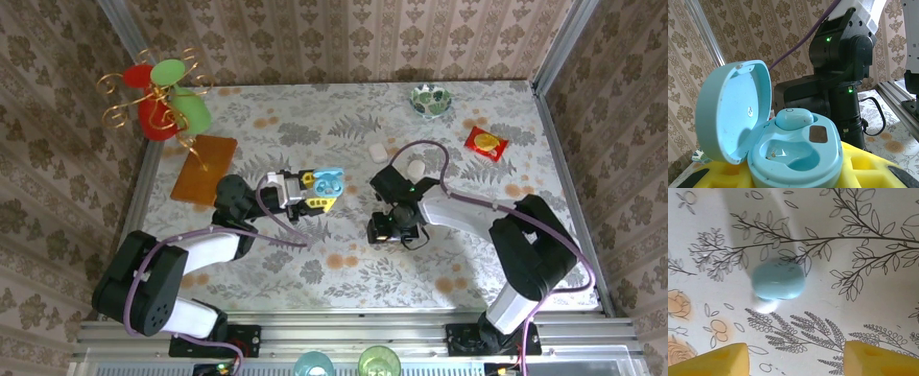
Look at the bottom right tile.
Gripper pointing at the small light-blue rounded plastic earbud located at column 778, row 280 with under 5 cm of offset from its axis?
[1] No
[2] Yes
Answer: 2
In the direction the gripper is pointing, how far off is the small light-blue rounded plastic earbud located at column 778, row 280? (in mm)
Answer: 18 mm
